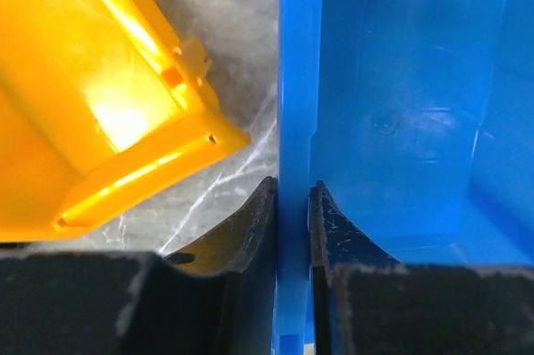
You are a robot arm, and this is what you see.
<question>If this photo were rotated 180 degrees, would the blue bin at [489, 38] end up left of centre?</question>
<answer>yes</answer>
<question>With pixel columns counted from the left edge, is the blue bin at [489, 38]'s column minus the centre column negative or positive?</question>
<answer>positive</answer>
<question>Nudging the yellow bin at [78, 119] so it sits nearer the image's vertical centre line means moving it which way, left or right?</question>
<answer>right</answer>
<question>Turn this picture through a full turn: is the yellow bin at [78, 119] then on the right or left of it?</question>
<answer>left</answer>
